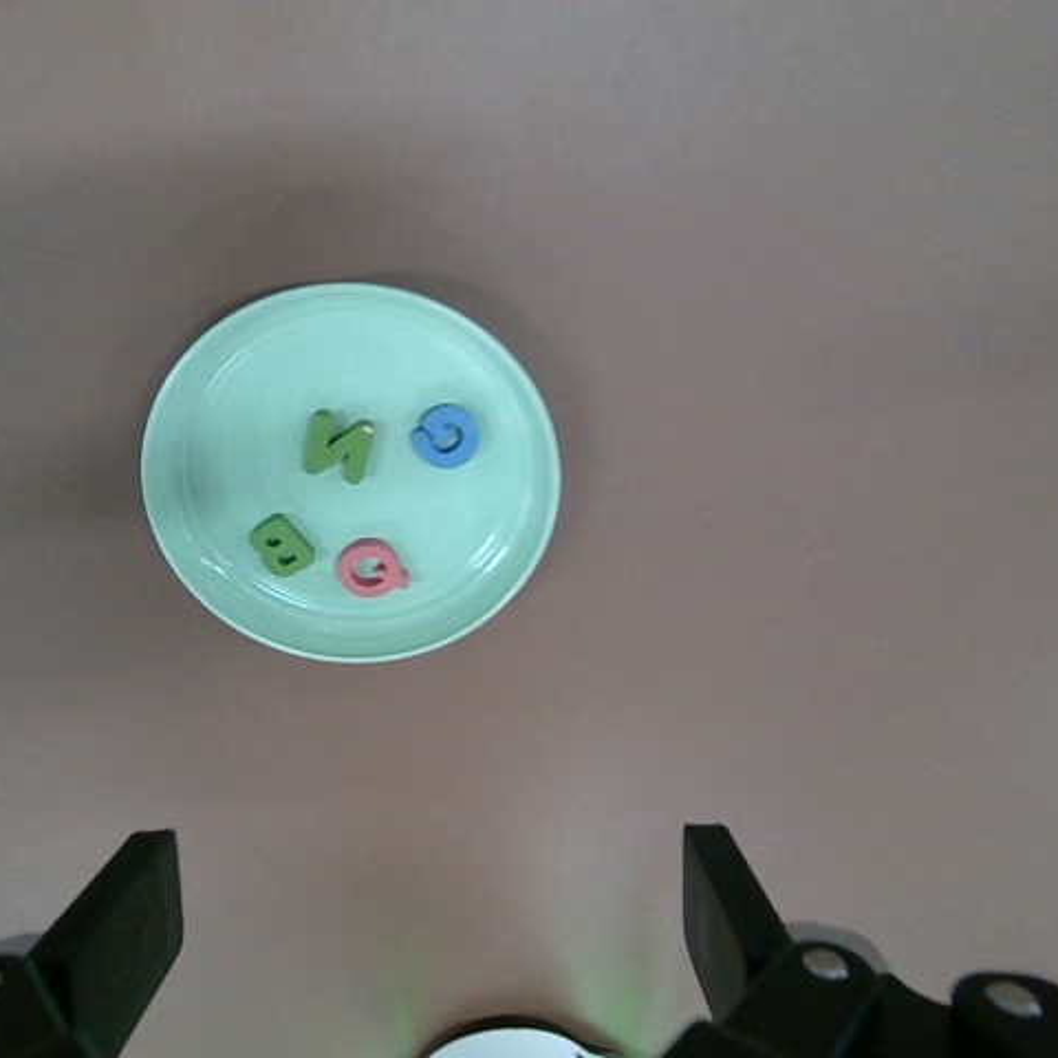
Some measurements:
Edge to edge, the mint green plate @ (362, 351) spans 19.6 cm.
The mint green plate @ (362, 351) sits 39.9 cm from the camera.
